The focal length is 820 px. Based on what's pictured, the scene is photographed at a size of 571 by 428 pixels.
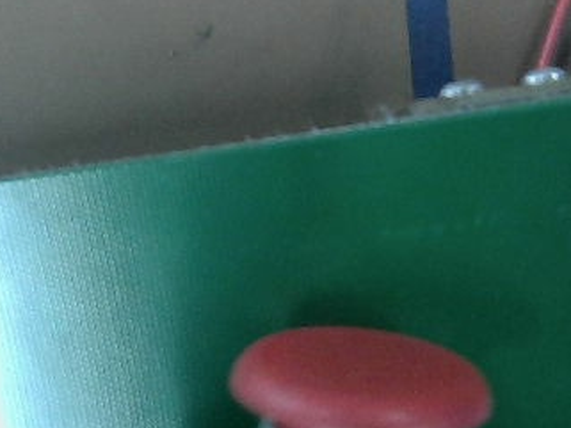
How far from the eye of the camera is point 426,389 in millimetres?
129

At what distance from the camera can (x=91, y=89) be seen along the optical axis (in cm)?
21.6

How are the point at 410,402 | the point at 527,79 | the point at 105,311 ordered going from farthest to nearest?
the point at 527,79, the point at 105,311, the point at 410,402

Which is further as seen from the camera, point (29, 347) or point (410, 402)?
point (29, 347)

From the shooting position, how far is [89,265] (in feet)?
0.486

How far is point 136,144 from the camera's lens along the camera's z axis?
0.216 metres

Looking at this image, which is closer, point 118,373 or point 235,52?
point 118,373

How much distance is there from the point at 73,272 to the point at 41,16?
0.094 metres

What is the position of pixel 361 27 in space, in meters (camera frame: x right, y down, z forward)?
(0.019, -0.047, 0.212)

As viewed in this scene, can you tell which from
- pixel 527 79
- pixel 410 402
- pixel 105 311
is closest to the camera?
pixel 410 402

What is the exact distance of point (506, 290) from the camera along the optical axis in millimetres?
145

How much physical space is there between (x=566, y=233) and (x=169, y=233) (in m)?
0.070

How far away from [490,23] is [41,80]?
115 millimetres

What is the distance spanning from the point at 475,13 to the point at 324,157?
88 millimetres

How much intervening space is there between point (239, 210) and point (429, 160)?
0.034 metres

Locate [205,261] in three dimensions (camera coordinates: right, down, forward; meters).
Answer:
(-0.014, 0.009, 0.148)

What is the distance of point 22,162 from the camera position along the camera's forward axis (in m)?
0.218

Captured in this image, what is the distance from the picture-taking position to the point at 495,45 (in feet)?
0.690

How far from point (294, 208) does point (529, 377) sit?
52mm

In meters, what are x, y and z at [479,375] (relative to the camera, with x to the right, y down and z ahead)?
(0.032, 0.027, 0.135)

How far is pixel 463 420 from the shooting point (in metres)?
0.128

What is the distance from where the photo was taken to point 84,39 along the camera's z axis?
0.215m
